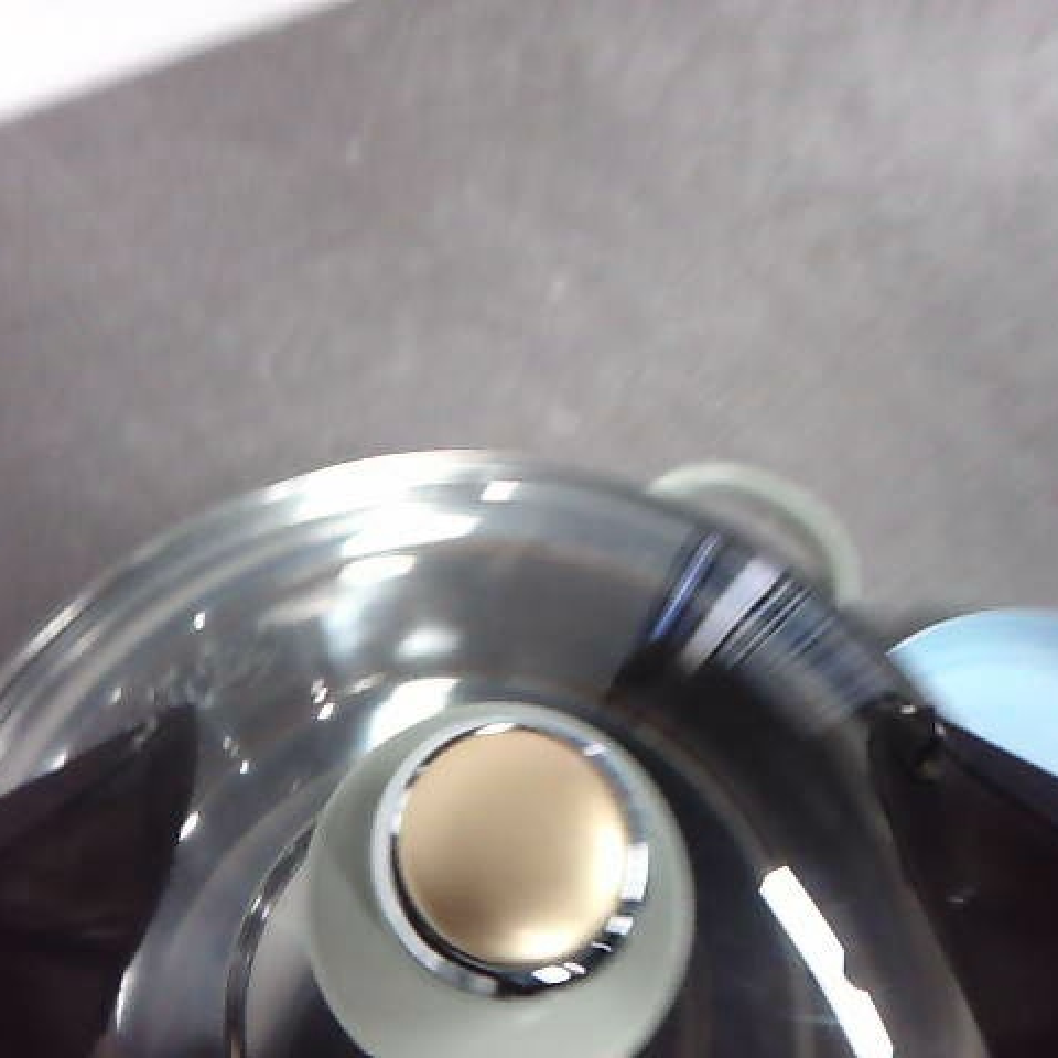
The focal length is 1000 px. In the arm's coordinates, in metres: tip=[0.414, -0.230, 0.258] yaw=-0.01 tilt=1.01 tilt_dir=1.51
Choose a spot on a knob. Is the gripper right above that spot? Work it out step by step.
Knob: at (503, 880)
Spot straight below the gripper: (516, 852)
Error right in the image ≈ -0.002 m
Error up in the image ≈ -0.005 m
Image right, in the arm's axes = (cos(yaw), sin(yaw)) = (cos(-0.01), sin(-0.01)) = (1.000, -0.010)
Image up, in the arm's axes = (-sin(yaw), cos(yaw)) = (0.010, 1.000)
Move = error right · image right + error up · image up = -0.002 · (1.000, -0.010) + (-0.005) · (0.010, 1.000) = (-0.002, -0.005) m
New position = tip + move = (0.414, -0.230) + (-0.002, -0.005) = (0.412, -0.235) m
Length of the move = √((-0.002)² + (-0.005)²) = 0.005 m
Lined up (within 0.02 m)? 0.005 < 0.02, so yes
